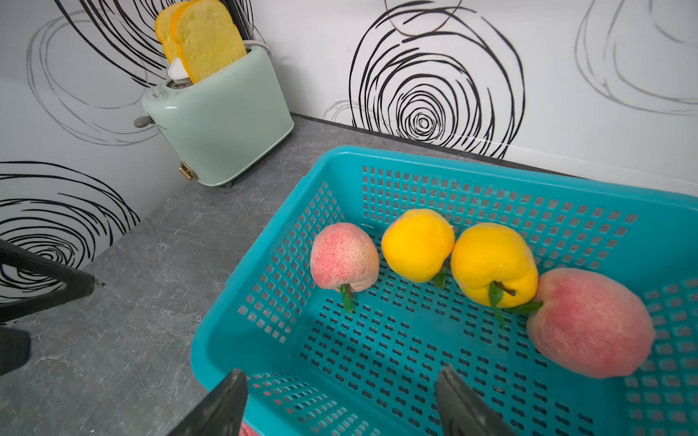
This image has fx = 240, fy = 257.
A straight line from the surface at (76, 113) to the surface at (359, 109) would be 50.5 centimeters long.
Taking depth into account, the surface at (161, 241) and the surface at (327, 253) are 35.0 centimeters apart.
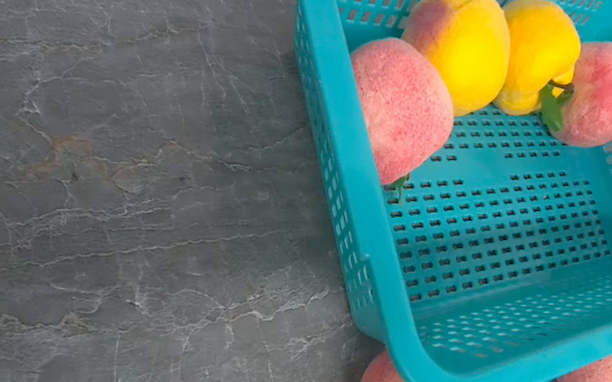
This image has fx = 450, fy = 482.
A straight line from the surface at (315, 28) to the surface at (445, 151) would be 17.4 centimeters long.
Taking depth into account, the surface at (198, 370) and the surface at (594, 367) are 24.0 centimeters apart.
